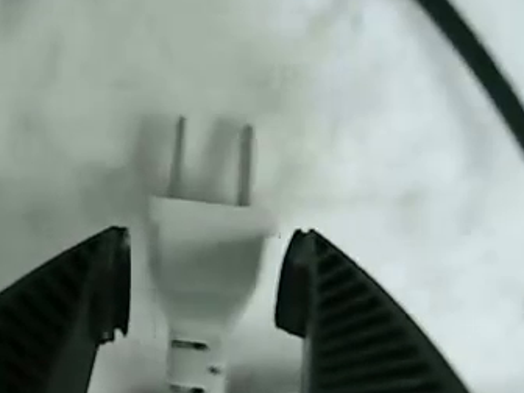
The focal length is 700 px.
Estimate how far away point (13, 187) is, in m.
0.149
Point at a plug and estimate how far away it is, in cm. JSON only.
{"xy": [206, 245], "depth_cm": 14.1}
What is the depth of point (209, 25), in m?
0.148
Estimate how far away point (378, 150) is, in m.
0.155
